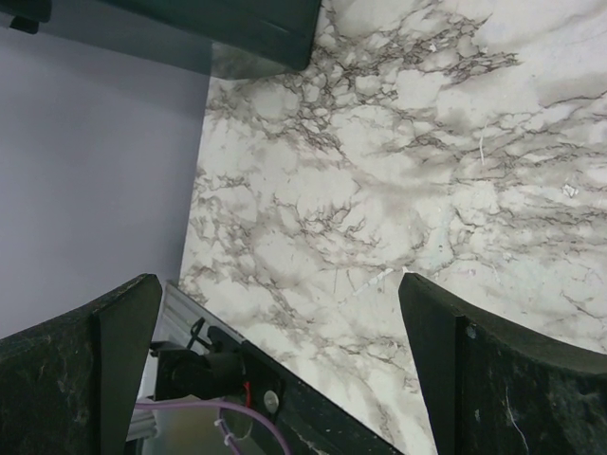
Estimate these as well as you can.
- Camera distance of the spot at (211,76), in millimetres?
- 737 mm
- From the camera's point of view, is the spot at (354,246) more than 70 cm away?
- no
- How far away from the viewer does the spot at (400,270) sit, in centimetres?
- 42.2 cm
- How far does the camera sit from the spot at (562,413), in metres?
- 0.061 m
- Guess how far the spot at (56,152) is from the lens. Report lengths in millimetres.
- 649 mm
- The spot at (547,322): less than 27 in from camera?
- yes
